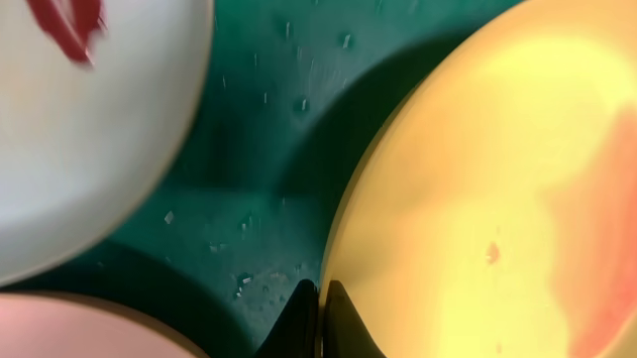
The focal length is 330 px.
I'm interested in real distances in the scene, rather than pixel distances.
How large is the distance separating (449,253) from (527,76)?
0.066m

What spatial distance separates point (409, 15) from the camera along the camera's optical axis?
11.7 centimetres

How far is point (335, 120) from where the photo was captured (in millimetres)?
122

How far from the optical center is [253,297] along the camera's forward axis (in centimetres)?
13.2

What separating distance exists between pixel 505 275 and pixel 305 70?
4.28 inches

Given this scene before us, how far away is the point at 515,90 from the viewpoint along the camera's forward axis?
11.0cm

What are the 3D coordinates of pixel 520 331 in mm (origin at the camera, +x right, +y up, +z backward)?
(83, -63, -133)

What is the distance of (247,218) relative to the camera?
0.125 m

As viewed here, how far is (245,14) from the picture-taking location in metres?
0.110

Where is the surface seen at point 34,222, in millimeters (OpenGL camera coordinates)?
(-93, -14, -107)

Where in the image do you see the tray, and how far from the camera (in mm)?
(267, 129), 119 mm

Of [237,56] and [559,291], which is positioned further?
[559,291]

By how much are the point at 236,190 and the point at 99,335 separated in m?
0.066

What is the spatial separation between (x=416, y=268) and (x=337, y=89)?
6.9 centimetres

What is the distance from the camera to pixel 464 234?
117 mm

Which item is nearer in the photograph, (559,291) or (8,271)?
(8,271)

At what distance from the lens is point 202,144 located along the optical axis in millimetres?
117
